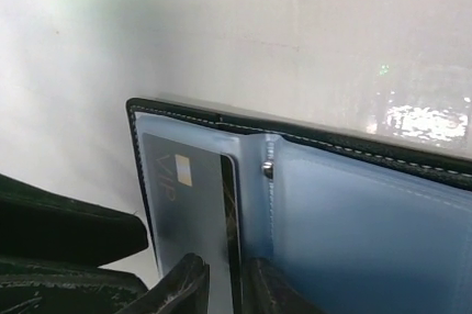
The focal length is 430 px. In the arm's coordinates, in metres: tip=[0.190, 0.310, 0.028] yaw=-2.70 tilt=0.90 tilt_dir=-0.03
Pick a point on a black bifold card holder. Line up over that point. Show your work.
Black bifold card holder: pixel (400, 238)
Spot straight below the gripper: (234, 257)
Gap right in the image ~ 0.053 m
Gap up in the image ~ 0.030 m
Image right, in the arm's axes = (cos(yaw), sin(yaw)) = (cos(-2.70), sin(-2.70)) = (-0.904, -0.427)
Image up, in the arm's axes = (-sin(yaw), cos(yaw)) = (0.427, -0.904)
Move = gap right * image right + gap up * image up = 0.053 * (-0.904, -0.427) + 0.030 * (0.427, -0.904) = (-0.035, -0.050) m
Goal = tip + move = (0.190, 0.310) + (-0.035, -0.050) = (0.155, 0.260) m
Distance to move = sqrt((-0.035)**2 + (-0.050)**2) = 0.061 m
Lined up before moving (within 0.02 m)? 0.061 >= 0.02, so no
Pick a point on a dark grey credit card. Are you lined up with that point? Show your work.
Dark grey credit card: pixel (189, 181)
Spot straight below the gripper: (234, 257)
Gap right in the image ~ -0.026 m
Gap up in the image ~ 0.020 m
Image right, in the arm's axes = (cos(yaw), sin(yaw)) = (cos(-2.70), sin(-2.70)) = (-0.904, -0.427)
Image up, in the arm's axes = (-sin(yaw), cos(yaw)) = (0.427, -0.904)
Move = gap right * image right + gap up * image up = -0.026 * (-0.904, -0.427) + 0.020 * (0.427, -0.904) = (0.032, -0.007) m
Goal = tip + move = (0.190, 0.310) + (0.032, -0.007) = (0.222, 0.303) m
Distance to move = sqrt(0.032**2 + (-0.007)**2) = 0.033 m
Lined up (within 0.02 m)? 0.033 >= 0.02, so no
